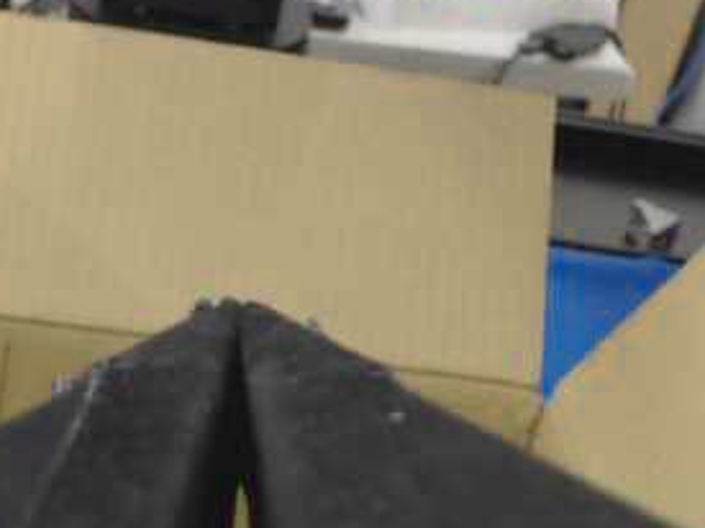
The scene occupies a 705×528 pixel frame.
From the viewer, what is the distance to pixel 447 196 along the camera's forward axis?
496 mm

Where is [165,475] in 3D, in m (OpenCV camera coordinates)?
(-0.012, 0.013, 0.105)

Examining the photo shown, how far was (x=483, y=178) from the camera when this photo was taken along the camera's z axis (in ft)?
1.636

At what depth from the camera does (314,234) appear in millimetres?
489

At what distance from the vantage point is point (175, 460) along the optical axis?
10.8 cm

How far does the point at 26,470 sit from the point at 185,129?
38.1 centimetres

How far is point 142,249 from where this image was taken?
481 millimetres

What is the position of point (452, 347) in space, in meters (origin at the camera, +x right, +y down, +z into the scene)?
(0.029, 0.025, 0.494)

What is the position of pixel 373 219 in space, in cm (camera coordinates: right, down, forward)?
(0.6, -1.3, 49.2)

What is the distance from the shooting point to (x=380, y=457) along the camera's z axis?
0.112 m

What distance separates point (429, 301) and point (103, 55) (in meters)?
0.119

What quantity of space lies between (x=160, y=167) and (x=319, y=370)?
355mm

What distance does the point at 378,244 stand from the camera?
0.492m

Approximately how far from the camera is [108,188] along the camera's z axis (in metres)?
0.480

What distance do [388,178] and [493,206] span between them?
1.29 inches

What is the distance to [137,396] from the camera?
0.126 m
